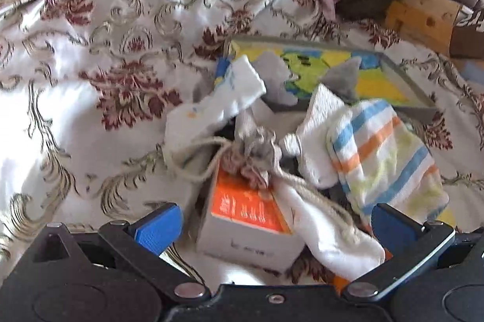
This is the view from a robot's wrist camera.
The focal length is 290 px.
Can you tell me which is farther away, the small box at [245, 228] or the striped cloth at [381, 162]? the striped cloth
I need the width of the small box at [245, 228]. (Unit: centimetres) roughly 6.6 centimetres
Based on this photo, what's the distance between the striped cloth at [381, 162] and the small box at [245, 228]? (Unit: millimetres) roughly 140 millimetres
